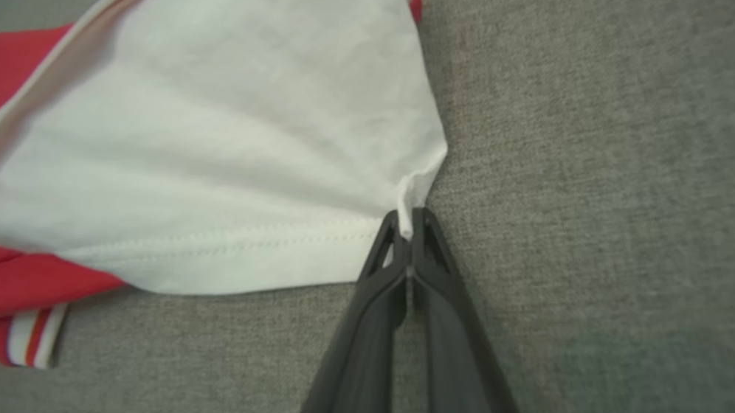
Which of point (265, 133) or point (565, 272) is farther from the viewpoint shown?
point (265, 133)

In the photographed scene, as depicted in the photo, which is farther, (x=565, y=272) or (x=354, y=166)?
(x=354, y=166)

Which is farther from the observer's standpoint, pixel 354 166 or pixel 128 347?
pixel 128 347

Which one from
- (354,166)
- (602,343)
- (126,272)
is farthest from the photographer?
(126,272)

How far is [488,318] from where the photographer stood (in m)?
0.083

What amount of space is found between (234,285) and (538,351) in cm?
8.3

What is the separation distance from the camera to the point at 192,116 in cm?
11.9

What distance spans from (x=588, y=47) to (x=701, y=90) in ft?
0.091

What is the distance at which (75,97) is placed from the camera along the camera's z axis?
0.451 ft

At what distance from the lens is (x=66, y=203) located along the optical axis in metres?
0.131

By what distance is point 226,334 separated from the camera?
11.0cm

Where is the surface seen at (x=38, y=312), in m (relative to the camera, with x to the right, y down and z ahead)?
(-0.120, 0.039, 0.139)

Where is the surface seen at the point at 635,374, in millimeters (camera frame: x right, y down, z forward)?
(54, 34, 69)

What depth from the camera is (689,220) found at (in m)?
0.071

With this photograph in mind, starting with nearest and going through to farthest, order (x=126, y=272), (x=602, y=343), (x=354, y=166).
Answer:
(x=602, y=343), (x=354, y=166), (x=126, y=272)

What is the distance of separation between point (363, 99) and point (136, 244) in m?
0.086

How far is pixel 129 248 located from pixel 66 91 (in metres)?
0.071

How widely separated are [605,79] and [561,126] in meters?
0.016

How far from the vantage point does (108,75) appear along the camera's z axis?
13.5 centimetres

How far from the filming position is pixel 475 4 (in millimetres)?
105

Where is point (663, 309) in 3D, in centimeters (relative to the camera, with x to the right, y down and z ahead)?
(6.1, 2.1, 7.0)

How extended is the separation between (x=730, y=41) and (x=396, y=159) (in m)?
0.085

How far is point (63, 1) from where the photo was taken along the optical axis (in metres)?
0.245
